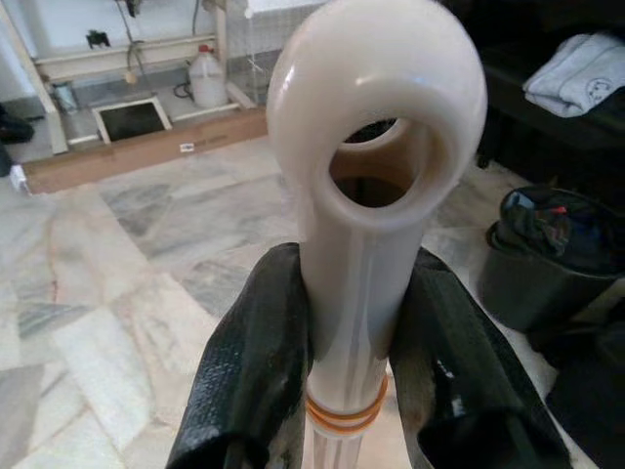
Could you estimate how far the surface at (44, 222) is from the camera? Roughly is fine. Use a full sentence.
The z-distance from the camera to the surface at (44, 222) is 1120 millimeters.
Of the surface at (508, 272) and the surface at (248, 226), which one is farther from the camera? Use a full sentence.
Of the surface at (248, 226) and the surface at (508, 272), the more distant from the viewpoint is the surface at (248, 226).
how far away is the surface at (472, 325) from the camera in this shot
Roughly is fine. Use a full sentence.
The camera's distance to the surface at (472, 325) comes out to 63 millimeters.
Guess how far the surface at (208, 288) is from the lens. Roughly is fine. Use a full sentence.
The estimated depth of the surface at (208, 288) from the camera is 983 millimeters.
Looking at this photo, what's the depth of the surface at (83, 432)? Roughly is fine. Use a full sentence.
The distance from the camera to the surface at (83, 432) is 750 millimeters.
